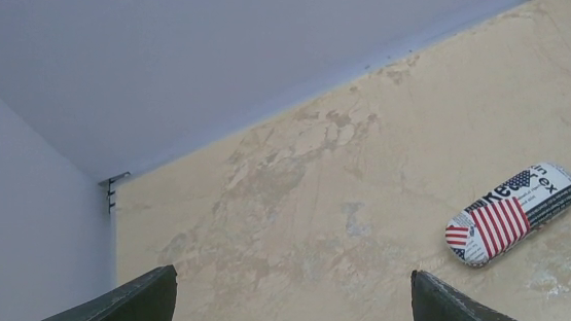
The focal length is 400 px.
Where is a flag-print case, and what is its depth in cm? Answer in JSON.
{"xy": [528, 201], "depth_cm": 43.1}
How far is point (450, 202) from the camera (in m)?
0.500
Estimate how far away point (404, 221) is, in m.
0.502
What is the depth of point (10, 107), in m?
0.585
